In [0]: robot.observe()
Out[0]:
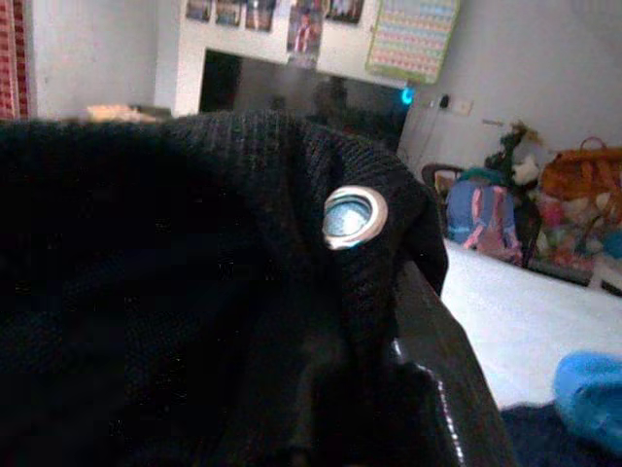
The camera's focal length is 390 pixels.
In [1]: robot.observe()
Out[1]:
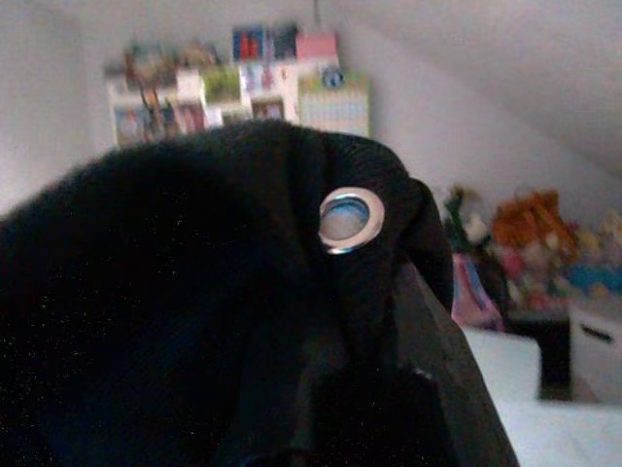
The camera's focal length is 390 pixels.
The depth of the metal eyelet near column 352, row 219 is 72 mm.
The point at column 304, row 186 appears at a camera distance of 72 mm.
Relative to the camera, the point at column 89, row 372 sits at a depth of 67 mm.
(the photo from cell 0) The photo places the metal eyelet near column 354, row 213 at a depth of 71 mm.
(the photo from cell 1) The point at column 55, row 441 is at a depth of 67 mm.
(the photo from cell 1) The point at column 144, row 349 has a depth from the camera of 67 mm.
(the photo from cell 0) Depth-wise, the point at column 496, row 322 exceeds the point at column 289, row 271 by 354 mm.
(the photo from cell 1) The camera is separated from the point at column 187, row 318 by 68 mm.
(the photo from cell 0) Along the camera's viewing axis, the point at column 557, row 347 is 395 mm out.
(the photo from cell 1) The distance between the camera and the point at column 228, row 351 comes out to 69 mm.
